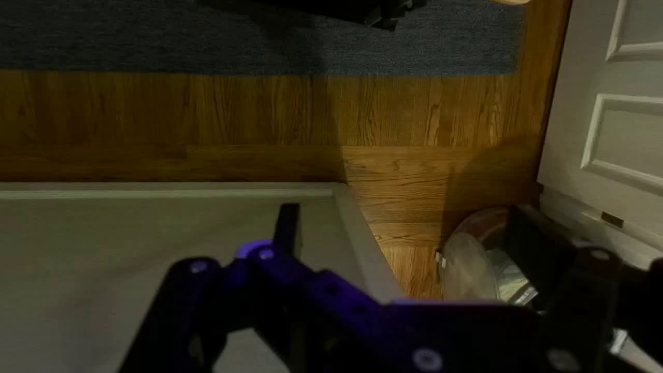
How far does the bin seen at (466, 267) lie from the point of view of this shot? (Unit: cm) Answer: 140 cm
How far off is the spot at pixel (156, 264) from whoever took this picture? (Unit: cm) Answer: 83 cm
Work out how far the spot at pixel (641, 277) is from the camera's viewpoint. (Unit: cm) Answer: 11 cm
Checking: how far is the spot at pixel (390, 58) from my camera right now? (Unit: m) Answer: 1.38 m
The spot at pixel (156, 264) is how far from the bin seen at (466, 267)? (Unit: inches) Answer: 41 in
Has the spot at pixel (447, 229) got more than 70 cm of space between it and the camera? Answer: yes
